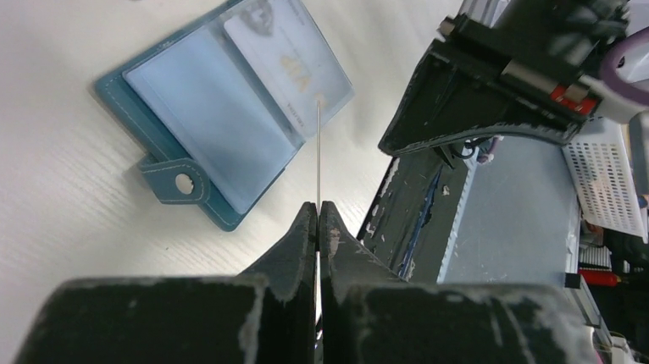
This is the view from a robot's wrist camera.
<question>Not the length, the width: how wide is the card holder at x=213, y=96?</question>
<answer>roughly 0.101 m</answer>
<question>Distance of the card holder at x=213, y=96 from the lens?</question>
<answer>0.206 m from the camera.</answer>
